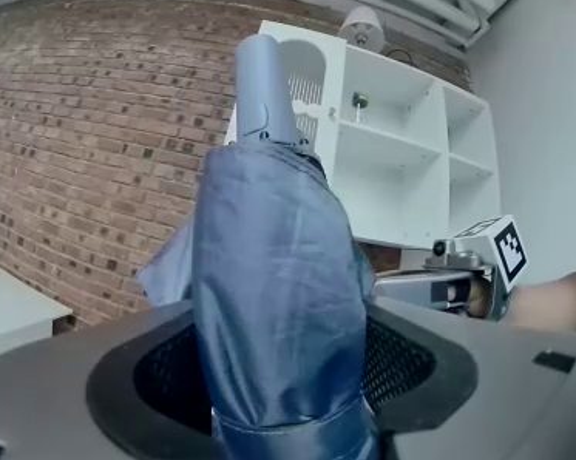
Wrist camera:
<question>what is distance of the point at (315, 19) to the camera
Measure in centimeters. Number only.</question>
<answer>96.3</answer>
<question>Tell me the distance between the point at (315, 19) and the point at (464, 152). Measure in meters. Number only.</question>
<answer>1.048</answer>
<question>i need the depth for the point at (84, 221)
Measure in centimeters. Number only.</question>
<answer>78.0</answer>
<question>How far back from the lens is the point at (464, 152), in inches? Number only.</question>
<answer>34.5</answer>
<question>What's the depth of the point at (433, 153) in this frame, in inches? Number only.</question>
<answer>27.4</answer>
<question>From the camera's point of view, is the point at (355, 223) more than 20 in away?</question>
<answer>yes</answer>
